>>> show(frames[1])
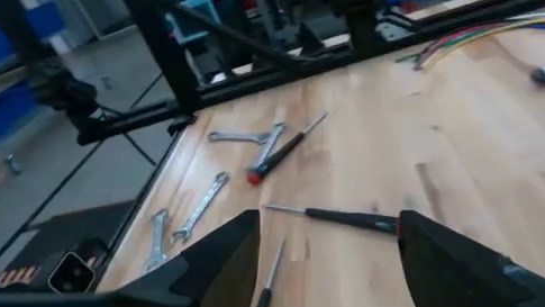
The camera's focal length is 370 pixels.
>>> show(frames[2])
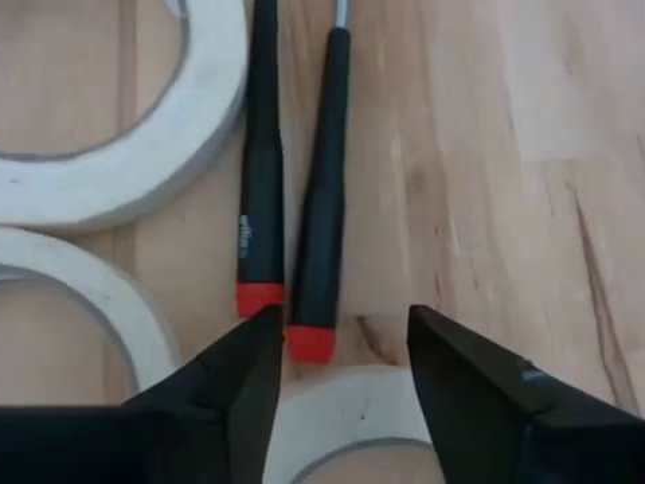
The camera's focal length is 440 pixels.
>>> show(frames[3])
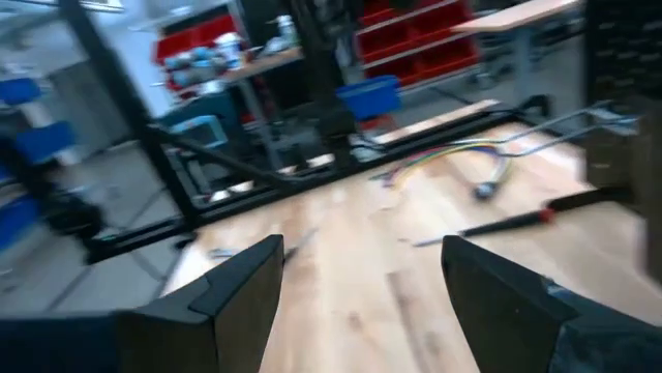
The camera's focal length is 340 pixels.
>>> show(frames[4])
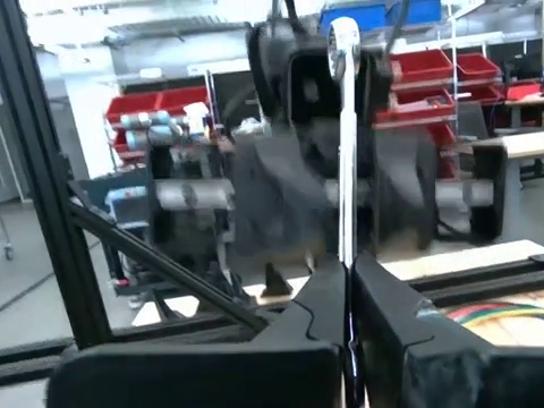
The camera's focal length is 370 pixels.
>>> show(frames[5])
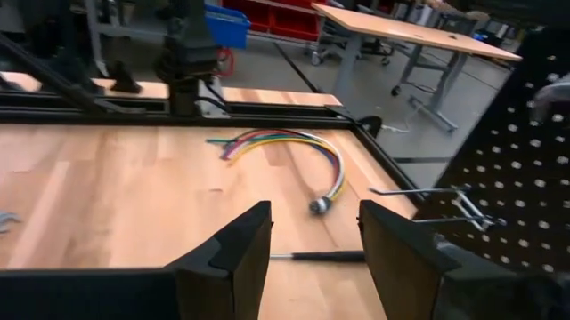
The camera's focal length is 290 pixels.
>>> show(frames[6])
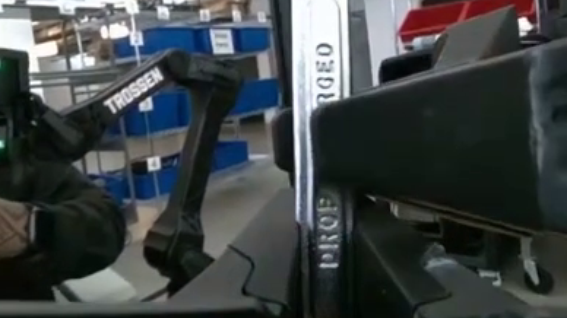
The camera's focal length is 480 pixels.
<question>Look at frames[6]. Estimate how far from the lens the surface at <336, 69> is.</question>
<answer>~0.09 m</answer>
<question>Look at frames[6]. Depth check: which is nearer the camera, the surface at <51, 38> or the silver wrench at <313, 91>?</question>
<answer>the silver wrench at <313, 91></answer>
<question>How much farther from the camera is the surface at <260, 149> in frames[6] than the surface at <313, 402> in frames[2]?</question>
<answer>5.33 m</answer>
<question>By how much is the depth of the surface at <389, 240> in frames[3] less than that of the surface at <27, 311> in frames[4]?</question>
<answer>2.20 m</answer>
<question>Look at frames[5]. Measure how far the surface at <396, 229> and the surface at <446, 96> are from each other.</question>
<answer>~3.74 m</answer>
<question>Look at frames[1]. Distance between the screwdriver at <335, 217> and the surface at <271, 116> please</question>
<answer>~0.29 m</answer>
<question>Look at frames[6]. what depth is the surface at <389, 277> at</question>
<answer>~0.07 m</answer>
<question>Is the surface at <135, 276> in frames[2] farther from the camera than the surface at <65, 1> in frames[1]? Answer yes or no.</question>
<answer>no</answer>
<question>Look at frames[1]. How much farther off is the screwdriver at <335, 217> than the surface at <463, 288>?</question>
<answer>~0.28 m</answer>
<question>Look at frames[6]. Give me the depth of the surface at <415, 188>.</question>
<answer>~0.08 m</answer>
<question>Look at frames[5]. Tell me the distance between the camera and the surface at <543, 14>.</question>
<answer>~0.15 m</answer>
